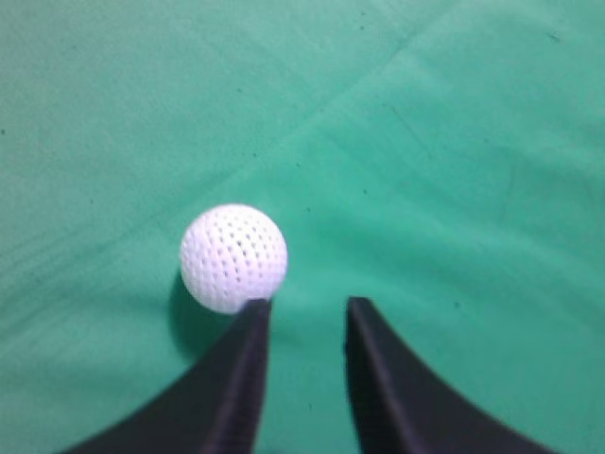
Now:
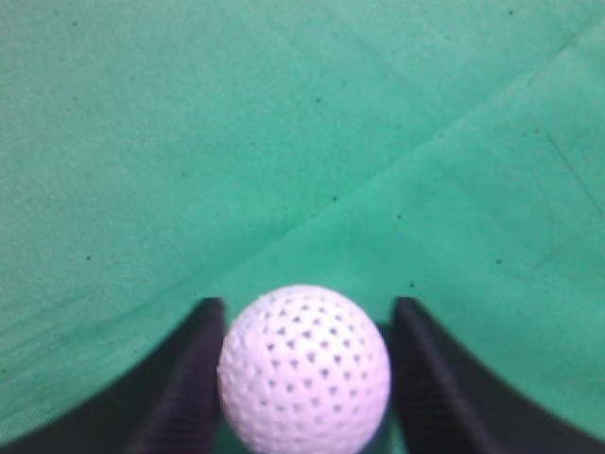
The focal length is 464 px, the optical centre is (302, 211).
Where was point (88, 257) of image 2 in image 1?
[91, 200]
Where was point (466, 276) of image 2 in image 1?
[344, 201]
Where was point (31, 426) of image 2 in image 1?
[57, 314]
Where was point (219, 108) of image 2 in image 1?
[174, 98]
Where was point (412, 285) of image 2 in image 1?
[308, 210]
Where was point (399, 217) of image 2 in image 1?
[298, 165]
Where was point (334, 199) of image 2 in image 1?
[254, 155]
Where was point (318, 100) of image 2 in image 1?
[239, 90]
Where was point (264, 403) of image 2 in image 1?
[205, 259]
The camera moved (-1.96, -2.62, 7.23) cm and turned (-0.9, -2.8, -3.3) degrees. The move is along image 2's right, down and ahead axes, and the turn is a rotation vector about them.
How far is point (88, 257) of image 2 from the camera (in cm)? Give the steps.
Same point in image 1: (91, 200)
Lens distortion: small
With the camera's turn undone = (91, 200) rotated by (0.9, 2.8, 3.3) degrees = (119, 182)
Disparity in y = 182 - 257 = -75 px
Pixels from centre = 182 - 211 = -29 px
Depth = (focal length * move down - pixels from centre * move ahead) / disparity = (464 * (-2.62) - (-29) * 7.23) / (-75) = (-1215.68 - (-209.67)) / (-75) = -1006.01 / (-75) = 13.4 cm
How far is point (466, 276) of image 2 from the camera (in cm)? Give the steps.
Same point in image 1: (344, 201)
Lens distortion: small
With the camera's turn undone = (344, 201) rotated by (0.9, 2.8, 3.3) degrees = (368, 197)
Disparity in x = 368 - 466 = -98 px
Pixels from centre = 368 - 302 = 66 px
Depth = (focal length * move right - pixels from centre * move ahead) / disparity = (464 * (-1.96) - 66 * 7.23) / (-98) = (-909.44 - 477.18) / (-98) = -1386.62 / (-98) = 14.1 cm
